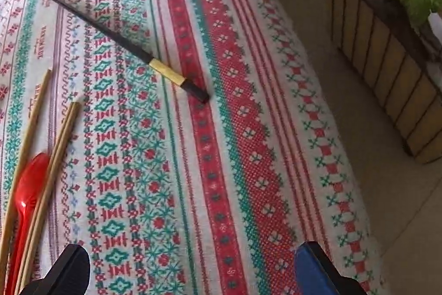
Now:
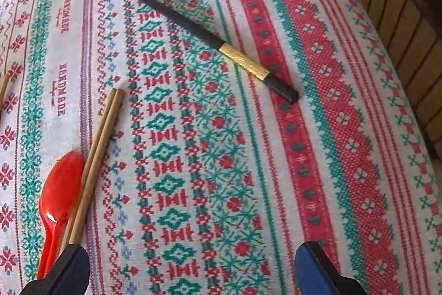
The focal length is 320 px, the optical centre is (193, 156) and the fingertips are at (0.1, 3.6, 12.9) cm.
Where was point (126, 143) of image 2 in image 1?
[79, 144]
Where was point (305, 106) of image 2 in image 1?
[214, 104]
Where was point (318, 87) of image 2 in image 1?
[225, 87]
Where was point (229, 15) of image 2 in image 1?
[161, 35]
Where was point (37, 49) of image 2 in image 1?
[19, 73]
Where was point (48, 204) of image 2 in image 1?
[22, 194]
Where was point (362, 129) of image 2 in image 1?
[260, 118]
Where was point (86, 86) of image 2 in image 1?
[53, 101]
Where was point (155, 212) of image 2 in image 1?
[97, 196]
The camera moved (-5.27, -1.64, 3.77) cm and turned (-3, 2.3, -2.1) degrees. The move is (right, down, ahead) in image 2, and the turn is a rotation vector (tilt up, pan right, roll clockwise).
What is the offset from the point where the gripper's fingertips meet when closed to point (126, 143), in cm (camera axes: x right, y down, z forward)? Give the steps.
Match in image 1: (79, 144)
Lens distortion: too large to triangulate
Depth ≈ 18.1 cm
Right of the camera = (x − centre x) × depth ÷ focal length = (126 − 193) × 18.1 ÷ 320 = -3.8 cm
Down from the camera = (y − centre y) × depth ÷ focal length = (143 − 156) × 18.1 ÷ 320 = -0.7 cm
Offset = (right, down, depth) − fingertips = (-3.8, -0.7, 18.1) − (0.1, 3.6, 12.9) = (-3.9, -4.3, 5.2) cm
Between the fingers? no
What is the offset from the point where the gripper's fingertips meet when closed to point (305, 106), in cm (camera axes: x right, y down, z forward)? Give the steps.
Match in image 1: (214, 104)
Lens distortion: small
Corrected for the turn = (214, 104) rotated by (3, -2.3, 2.1) degrees = (203, 87)
Parallax in x = 203 − 305 = -102 px
Pixels from centre = 203 − 193 = 10 px
Depth = (focal length × move right − pixels from centre × move ahead) ÷ parallax = (320 × (-5.27) − 10 × 3.77) ÷ (-102) = (-1686.4 − 37.7) ÷ (-102) = -1724.1 ÷ (-102) = 16.9 cm
Right of the camera ≈ 6.3 cm
Down from the camera ≈ -2.8 cm
Offset = (right, down, depth) − fingertips = (6.3, -2.8, 16.9) − (0.1, 3.6, 12.9) = (6.2, -6.4, 4.0) cm
Between the fingers? no
